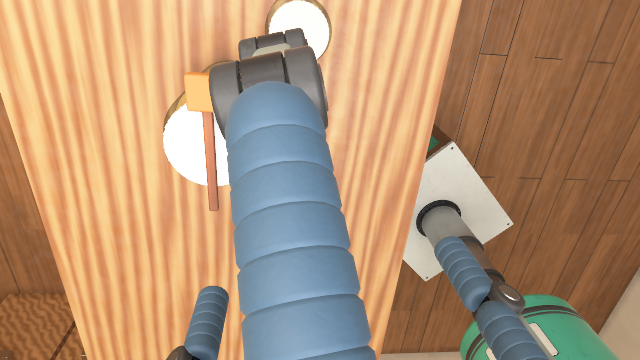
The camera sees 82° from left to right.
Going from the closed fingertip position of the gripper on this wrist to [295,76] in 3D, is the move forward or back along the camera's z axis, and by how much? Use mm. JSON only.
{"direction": "back", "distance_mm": 117}

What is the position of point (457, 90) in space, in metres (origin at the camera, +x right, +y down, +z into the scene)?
(0.622, -0.405, 1.662)

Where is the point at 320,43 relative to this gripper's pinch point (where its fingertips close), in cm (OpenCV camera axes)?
(0.2, -23.1, 40.3)

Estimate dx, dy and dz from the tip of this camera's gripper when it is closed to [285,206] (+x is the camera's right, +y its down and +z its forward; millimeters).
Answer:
(-3, -13, -129)

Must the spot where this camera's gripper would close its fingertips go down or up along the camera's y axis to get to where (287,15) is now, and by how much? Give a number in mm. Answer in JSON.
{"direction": "up", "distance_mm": 265}

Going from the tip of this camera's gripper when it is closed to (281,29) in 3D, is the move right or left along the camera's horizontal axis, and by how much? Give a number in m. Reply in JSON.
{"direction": "left", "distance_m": 0.058}

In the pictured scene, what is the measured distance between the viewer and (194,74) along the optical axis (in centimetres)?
49.1

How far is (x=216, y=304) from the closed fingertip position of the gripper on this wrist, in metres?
0.066

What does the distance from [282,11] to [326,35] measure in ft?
0.247

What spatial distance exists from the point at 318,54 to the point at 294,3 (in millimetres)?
82

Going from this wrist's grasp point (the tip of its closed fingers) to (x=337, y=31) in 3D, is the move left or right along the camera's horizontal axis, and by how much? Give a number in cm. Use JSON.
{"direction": "right", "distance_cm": 3.7}

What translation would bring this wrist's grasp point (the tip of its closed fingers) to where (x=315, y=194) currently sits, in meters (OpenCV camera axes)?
(0.001, -0.014, -0.127)

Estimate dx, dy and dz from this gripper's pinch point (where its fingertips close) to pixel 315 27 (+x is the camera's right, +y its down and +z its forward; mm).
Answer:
(-6, -252, 392)

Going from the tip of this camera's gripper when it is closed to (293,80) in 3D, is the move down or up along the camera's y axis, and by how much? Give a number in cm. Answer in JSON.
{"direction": "up", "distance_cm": 3.2}

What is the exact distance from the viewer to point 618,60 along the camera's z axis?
1666 millimetres

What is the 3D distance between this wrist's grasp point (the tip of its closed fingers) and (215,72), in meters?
0.122

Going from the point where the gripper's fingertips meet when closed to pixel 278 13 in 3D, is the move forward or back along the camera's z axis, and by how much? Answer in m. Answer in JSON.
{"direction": "forward", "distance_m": 0.378}

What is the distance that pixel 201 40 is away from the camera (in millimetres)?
745

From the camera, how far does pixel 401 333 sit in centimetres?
239.9

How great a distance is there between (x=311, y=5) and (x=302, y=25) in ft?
0.102
